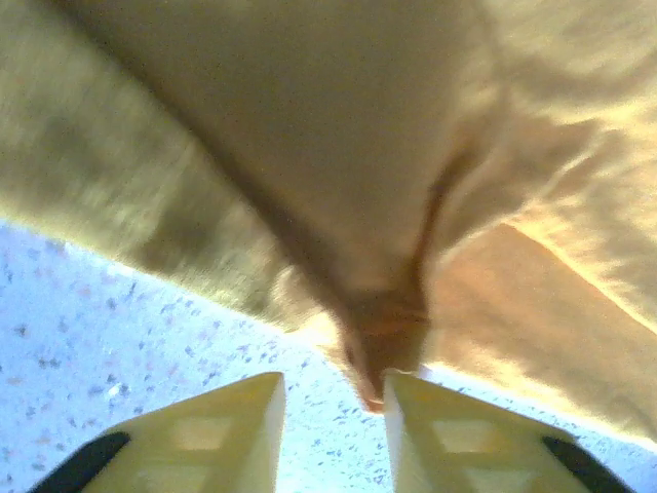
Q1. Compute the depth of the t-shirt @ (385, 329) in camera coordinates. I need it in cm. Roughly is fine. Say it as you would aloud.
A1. Eleven centimetres

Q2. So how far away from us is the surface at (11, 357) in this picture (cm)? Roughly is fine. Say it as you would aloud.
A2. Eleven centimetres

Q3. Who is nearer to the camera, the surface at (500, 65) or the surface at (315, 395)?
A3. The surface at (500, 65)

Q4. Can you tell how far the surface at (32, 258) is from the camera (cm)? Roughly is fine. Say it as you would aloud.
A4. Ten centimetres

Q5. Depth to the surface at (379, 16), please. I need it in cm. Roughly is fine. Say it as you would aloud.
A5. Eight centimetres

